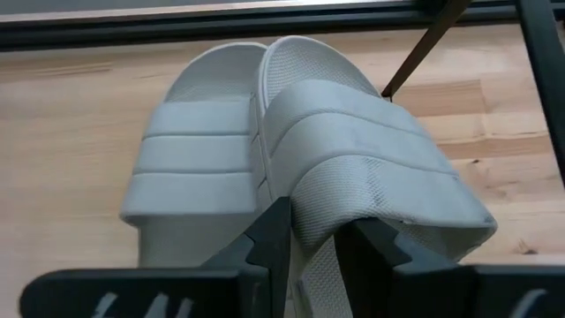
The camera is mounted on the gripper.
How much distance separates the camera from the light grey slide at pixel (371,168)? Answer: 9.3 cm
how far left right up down to get on the light grey slide at pixel (371,168) Answer: Right by 1.6 cm, then up by 2.1 cm
